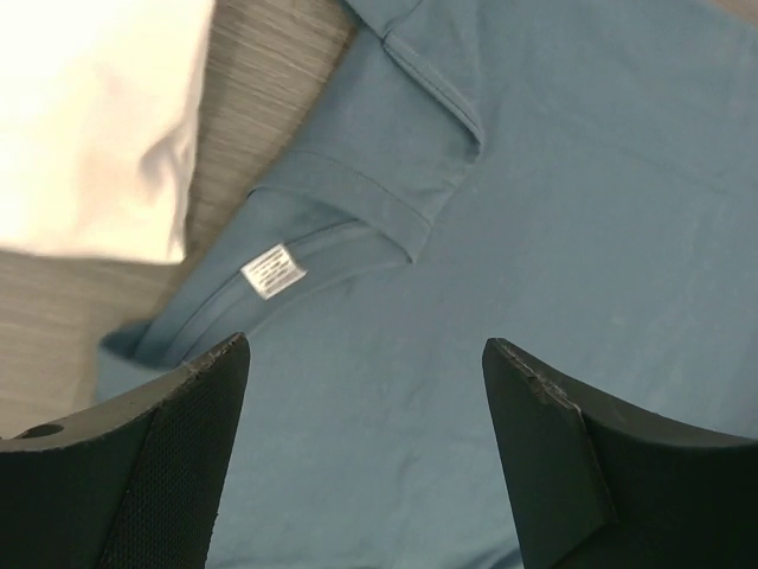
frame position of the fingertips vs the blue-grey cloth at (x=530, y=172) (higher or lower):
lower
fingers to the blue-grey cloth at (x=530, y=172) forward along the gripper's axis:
18 centimeters
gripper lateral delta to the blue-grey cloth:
right 11 centimeters
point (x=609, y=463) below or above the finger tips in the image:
below
